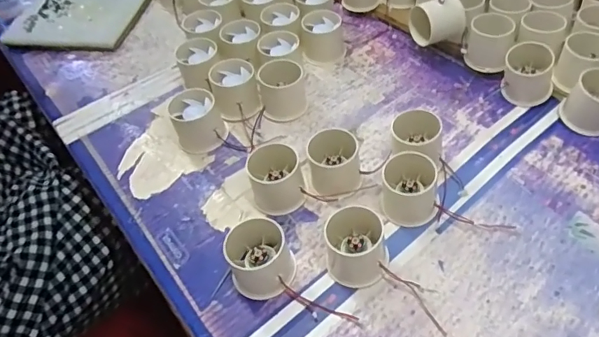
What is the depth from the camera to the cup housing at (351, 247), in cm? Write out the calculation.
Edges: (356, 205), (356, 289)
True span parallel to the image plane ≈ 7.4 cm
Apparent span = 289 - 205 = 84 px
Focal length ≈ 480 px
Distance from the camera = focal length * true span / apparent span = 480 * 7.4 / 84 = 42.3 cm
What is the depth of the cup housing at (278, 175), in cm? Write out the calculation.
Edges: (275, 142), (275, 216)
True span parallel to the image plane ≈ 7.3 cm
Apparent span = 216 - 142 = 74 px
Distance from the camera = focal length * true span / apparent span = 480 * 7.3 / 74 = 47.4 cm
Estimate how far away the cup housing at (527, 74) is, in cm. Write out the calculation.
Edges: (528, 41), (528, 108)
True span parallel to the image plane ≈ 7.6 cm
Apparent span = 108 - 41 = 67 px
Distance from the camera = focal length * true span / apparent span = 480 * 7.6 / 67 = 54.4 cm
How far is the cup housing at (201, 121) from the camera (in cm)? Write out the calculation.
Edges: (183, 90), (210, 152)
True span parallel to the image plane ≈ 7.5 cm
Apparent span = sqrt((210 - 183)^2 + (152 - 90)^2) = 68 px
Distance from the camera = focal length * true span / apparent span = 480 * 7.5 / 68 = 52.9 cm
